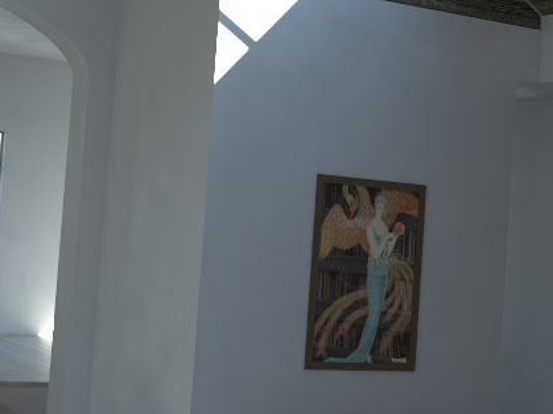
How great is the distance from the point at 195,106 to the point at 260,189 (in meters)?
0.56

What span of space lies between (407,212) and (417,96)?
0.66 meters

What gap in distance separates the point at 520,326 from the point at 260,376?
244cm

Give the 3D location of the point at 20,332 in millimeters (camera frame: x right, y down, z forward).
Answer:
(-2687, 1328, 12159)

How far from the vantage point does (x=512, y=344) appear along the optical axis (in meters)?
8.00

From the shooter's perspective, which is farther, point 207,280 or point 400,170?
point 400,170

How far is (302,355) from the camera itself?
632 cm

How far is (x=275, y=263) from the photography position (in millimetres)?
6220

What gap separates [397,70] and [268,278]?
4.66 feet

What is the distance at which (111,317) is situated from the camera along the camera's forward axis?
6858 mm

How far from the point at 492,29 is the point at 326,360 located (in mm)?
2203

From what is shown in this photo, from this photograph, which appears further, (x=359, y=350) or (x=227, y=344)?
(x=359, y=350)

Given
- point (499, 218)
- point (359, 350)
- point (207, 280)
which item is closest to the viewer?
point (207, 280)

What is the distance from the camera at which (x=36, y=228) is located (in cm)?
1223

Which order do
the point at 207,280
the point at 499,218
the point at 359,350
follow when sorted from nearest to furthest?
the point at 207,280
the point at 359,350
the point at 499,218

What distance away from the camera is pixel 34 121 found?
12.2m

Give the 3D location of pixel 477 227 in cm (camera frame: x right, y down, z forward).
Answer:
(115, 11, 695)

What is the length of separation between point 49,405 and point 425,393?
2259 mm

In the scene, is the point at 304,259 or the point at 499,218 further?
the point at 499,218

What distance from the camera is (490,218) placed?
7004 millimetres

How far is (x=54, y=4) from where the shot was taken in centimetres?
687

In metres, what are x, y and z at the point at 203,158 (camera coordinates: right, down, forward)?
(-0.38, -0.25, 6.04)

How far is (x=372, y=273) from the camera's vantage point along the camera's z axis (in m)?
6.55
